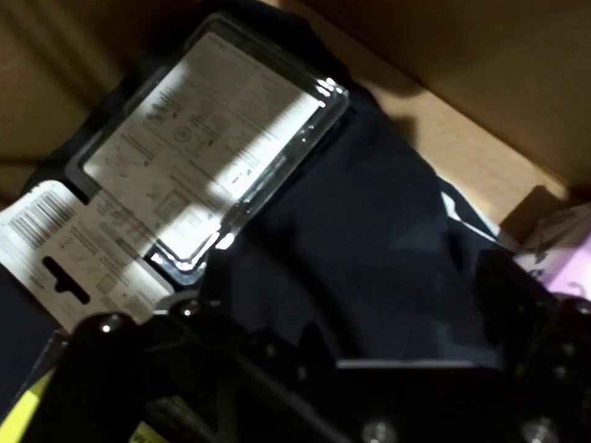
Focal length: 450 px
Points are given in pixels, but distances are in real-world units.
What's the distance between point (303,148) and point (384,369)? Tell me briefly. About 14.6 centimetres apart.
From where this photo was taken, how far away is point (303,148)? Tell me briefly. It's roughly 22.8 centimetres from the lens.
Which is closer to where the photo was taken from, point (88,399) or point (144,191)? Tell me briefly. Point (88,399) is the nearer one.
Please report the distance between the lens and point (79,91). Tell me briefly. Roughly 25.3 centimetres.
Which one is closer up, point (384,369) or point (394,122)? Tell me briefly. Point (384,369) is in front.
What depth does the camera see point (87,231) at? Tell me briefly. Point (87,231) sits about 21.6 centimetres away.
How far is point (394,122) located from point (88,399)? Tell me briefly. Straight line: 23.2 centimetres.
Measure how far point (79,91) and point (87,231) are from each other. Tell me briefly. About 9.1 centimetres apart.
